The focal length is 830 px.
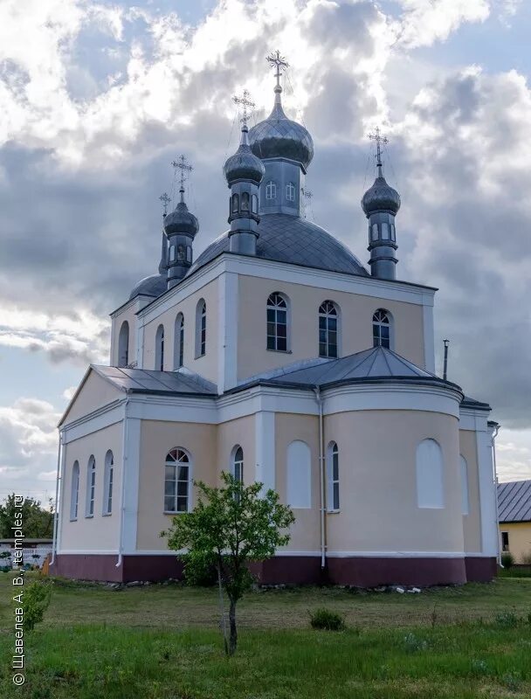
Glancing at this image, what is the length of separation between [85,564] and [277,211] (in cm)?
1349

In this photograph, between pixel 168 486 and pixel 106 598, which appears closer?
pixel 106 598

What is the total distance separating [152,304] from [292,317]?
6.32 meters

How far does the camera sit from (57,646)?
1042cm

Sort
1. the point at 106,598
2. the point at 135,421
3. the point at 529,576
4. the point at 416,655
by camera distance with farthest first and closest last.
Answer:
the point at 529,576, the point at 135,421, the point at 106,598, the point at 416,655

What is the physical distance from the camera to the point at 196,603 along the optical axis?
1698 centimetres

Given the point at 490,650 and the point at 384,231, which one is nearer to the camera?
the point at 490,650

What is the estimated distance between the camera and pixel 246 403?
21.9 metres

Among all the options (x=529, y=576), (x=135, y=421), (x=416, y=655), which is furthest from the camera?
(x=529, y=576)

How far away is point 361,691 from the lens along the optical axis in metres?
8.01

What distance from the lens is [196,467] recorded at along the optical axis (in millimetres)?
23047

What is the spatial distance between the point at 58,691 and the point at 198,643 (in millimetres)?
2751

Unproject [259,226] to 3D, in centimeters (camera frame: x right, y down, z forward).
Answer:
(-19, -403, 2722)

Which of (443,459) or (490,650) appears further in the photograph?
(443,459)

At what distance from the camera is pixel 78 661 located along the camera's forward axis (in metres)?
9.30

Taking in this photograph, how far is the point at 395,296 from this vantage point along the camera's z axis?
1053 inches

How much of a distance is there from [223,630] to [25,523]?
3967cm

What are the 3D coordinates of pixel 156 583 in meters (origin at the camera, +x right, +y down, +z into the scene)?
(-2.81, 6.04, 21.44)

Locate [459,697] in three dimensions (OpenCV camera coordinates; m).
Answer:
(1.79, 3.21, 7.66)

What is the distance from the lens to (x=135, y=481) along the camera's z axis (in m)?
22.1

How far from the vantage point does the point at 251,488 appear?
445 inches

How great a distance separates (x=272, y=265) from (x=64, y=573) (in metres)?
11.5

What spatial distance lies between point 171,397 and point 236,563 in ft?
40.6
